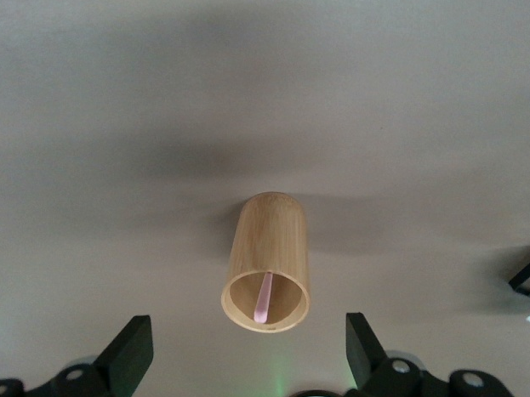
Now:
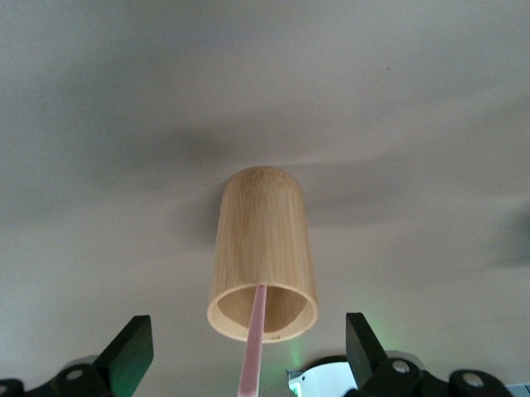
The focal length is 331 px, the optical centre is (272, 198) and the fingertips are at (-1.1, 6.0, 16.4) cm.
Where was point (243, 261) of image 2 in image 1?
[256, 255]
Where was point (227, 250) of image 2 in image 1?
[244, 247]
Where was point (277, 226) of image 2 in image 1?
[285, 235]
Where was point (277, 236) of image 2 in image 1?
[284, 242]
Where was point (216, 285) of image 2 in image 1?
[232, 271]
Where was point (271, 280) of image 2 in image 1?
[277, 269]
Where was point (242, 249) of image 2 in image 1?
[256, 247]
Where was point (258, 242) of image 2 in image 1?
[269, 243]
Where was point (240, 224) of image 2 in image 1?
[255, 230]
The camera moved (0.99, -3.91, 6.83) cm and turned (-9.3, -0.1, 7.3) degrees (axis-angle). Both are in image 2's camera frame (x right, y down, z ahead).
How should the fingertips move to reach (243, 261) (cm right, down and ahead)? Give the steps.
Same point in image 1: (256, 255)
Lens distortion: small
Without the rotation = (256, 255) rotated by (9.3, 0.1, -7.3) degrees = (261, 202)
Shift in y = 202 − 261 = -59 px
Pixels from centre = 202 − 198 = 4 px
Depth = (focal length × move down − pixels from centre × move ahead) / shift = (331 × (-3.91) − 4 × 6.83) / (-59) = (-1294.21 − 27.32) / (-59) = -1321.53 / (-59) = 22.4 cm
Right of the camera = (x − centre x) × depth / focal length = (243 − 272) × 22.4 / 331 = -2.0 cm
Down from the camera = (y − centre y) × depth / focal length = (261 − 198) × 22.4 / 331 = 4.3 cm
From the fingertips = (right, down, depth) − fingertips = (-2.0, 4.3, 22.4) − (-1.1, 6.0, 16.4) = (-0.9, -1.7, 6.0) cm
Between the fingers? no
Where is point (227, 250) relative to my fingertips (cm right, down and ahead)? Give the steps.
Same point in image 1: (244, 247)
Lens distortion: small
Without the rotation = (244, 247) rotated by (9.3, 0.1, -7.3) degrees = (248, 196)
Shift in y = 196 − 250 = -54 px
Pixels from centre = 196 − 198 = -2 px
Depth = (focal length × move down − pixels from centre × move ahead) / shift = (331 × (-3.91) − (-2) × 6.83) / (-54) = (-1294.21 − (-13.66)) / (-54) = -1280.55 / (-54) = 23.7 cm
Right of the camera = (x − centre x) × depth / focal length = (227 − 272) × 23.7 / 331 = -3.2 cm
Down from the camera = (y − centre y) × depth / focal length = (250 − 198) × 23.7 / 331 = 3.7 cm
From the fingertips = (right, down, depth) − fingertips = (-3.2, 3.7, 23.7) − (-1.1, 6.0, 16.4) = (-2.1, -2.3, 7.3) cm
Between the fingers? no
